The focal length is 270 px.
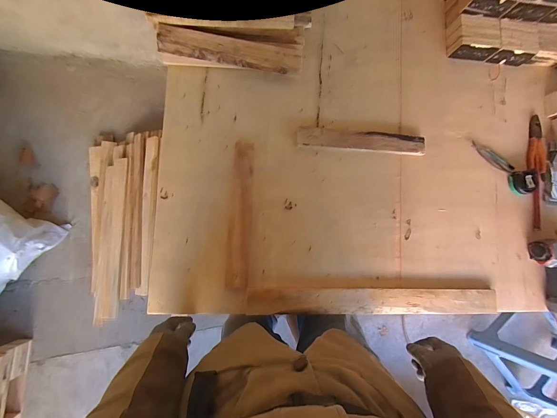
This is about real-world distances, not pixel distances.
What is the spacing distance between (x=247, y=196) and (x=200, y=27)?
1.371 ft

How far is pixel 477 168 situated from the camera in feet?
2.398

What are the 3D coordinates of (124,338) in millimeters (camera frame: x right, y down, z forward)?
(-658, 553, 1137)

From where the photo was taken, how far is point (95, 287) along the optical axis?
1076 mm

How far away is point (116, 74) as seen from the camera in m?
1.251

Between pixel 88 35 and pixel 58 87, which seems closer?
pixel 88 35

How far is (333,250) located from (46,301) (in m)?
1.244

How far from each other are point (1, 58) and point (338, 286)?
1.761m

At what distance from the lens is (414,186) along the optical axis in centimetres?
72.1

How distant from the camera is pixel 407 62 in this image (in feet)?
2.442

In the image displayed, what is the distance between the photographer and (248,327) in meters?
0.526

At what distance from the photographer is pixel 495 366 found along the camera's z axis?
125.0 cm

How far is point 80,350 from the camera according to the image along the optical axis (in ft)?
3.665

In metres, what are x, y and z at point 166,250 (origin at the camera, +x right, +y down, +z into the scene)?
(-0.260, 0.097, 0.616)

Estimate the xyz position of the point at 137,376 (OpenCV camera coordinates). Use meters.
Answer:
(-0.206, 0.246, 0.390)

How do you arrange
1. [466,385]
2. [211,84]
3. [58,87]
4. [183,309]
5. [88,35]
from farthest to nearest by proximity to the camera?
[58,87] > [88,35] > [211,84] > [183,309] > [466,385]

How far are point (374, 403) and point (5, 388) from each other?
4.490 ft

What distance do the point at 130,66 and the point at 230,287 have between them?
1.219 metres

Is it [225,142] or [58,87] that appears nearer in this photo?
[225,142]

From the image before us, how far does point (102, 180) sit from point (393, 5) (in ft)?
4.099

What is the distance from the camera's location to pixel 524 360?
1133 millimetres

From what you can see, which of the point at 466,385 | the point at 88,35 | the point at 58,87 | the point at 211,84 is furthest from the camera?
the point at 58,87

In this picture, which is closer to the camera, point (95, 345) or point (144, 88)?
point (95, 345)
